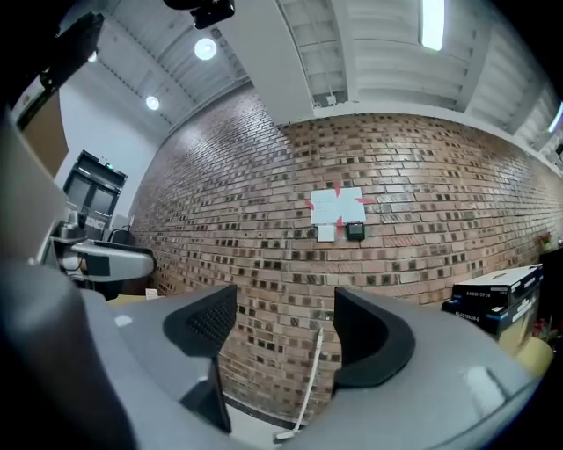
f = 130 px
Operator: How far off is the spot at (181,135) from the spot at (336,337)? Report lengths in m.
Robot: 4.831 meters
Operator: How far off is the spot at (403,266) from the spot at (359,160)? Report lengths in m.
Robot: 0.677 meters
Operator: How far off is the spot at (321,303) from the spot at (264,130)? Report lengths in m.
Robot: 1.553 meters
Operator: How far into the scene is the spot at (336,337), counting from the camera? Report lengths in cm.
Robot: 50.6 centimeters
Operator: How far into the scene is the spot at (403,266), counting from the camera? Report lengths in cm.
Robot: 50.0 centimeters
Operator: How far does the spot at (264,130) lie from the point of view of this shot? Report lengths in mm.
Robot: 1215 millimeters
